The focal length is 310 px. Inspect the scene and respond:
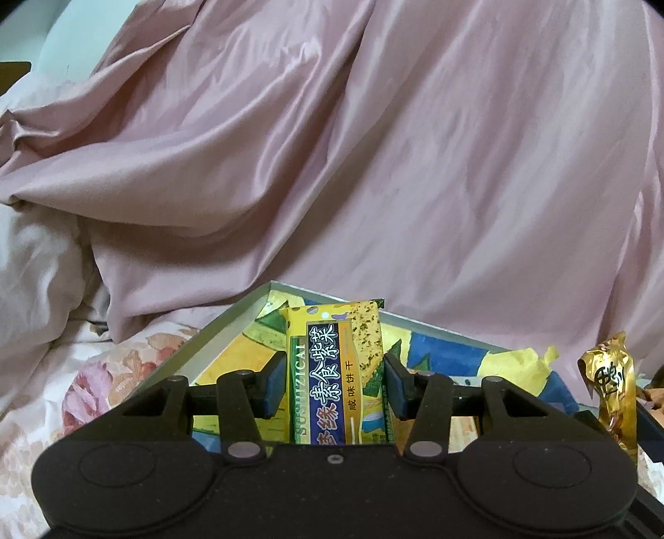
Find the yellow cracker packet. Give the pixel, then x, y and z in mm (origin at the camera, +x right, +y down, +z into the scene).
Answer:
(335, 373), at (0, 38, 130)

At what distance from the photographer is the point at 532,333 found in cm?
44.0

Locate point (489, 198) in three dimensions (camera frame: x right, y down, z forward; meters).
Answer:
(0.203, -0.114, 0.359)

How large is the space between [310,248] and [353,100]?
0.692 ft

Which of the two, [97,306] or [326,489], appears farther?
[97,306]

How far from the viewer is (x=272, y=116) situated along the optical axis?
27.3cm

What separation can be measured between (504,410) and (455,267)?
355 millimetres

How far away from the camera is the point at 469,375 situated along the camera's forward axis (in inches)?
12.94

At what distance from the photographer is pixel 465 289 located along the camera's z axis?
0.403m

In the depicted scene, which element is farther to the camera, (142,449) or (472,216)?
(472,216)

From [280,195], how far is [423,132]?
22.6cm

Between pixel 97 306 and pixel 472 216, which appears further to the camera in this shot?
pixel 472 216

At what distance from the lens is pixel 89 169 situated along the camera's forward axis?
17.8cm

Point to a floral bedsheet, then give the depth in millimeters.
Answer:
(83, 373), 194 millimeters

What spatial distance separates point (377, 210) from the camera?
415 millimetres

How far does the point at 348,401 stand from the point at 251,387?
0.043 metres

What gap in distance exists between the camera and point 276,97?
0.874 feet

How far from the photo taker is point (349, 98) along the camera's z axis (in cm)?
27.4

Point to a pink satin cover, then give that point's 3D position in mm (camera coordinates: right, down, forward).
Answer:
(373,165), at (53, -166, 407)

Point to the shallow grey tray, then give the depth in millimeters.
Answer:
(233, 319), 285 millimeters

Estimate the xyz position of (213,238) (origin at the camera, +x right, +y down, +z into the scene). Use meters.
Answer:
(-0.137, -0.053, 0.328)
